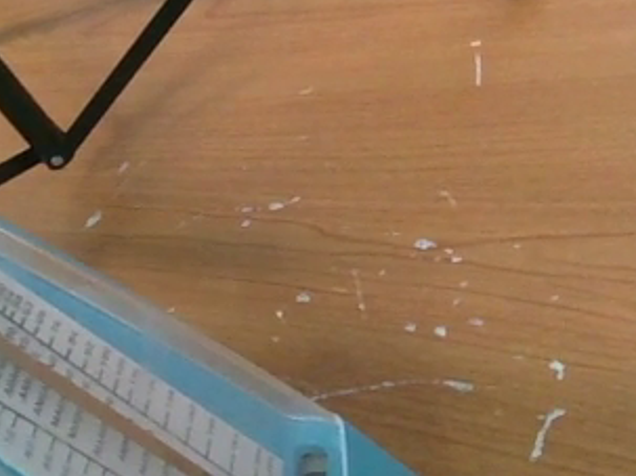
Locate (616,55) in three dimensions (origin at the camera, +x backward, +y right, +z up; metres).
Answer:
(-0.378, 0.133, 0.082)

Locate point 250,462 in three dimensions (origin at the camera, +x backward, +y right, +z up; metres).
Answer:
(-0.184, -0.015, -0.049)

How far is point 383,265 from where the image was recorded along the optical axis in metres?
0.354

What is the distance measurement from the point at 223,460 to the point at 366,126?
0.259 meters

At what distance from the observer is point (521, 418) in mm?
292

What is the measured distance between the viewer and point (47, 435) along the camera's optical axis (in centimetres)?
14.9

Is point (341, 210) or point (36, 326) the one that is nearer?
point (36, 326)

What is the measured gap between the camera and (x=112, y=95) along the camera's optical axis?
419mm

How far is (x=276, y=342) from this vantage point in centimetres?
34.9

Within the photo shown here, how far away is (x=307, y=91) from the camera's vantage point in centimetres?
44.5

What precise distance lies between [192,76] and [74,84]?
0.101m

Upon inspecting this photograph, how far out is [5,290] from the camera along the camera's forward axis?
15.1cm

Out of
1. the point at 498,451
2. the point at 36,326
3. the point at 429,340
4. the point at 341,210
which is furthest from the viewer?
the point at 341,210

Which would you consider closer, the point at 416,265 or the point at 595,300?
the point at 595,300

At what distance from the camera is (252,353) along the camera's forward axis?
0.351m

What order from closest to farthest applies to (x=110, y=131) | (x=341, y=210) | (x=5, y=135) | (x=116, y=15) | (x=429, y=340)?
(x=429, y=340) → (x=341, y=210) → (x=110, y=131) → (x=5, y=135) → (x=116, y=15)

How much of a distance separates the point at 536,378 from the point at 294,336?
0.326ft

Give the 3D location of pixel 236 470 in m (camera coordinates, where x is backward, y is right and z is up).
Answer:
(-0.179, -0.018, -0.050)

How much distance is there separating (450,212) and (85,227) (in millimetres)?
205

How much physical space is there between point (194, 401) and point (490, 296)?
176 millimetres

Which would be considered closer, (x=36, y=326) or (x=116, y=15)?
(x=36, y=326)

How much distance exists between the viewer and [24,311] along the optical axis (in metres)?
0.154

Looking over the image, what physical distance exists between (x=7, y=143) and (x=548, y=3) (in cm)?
34.7
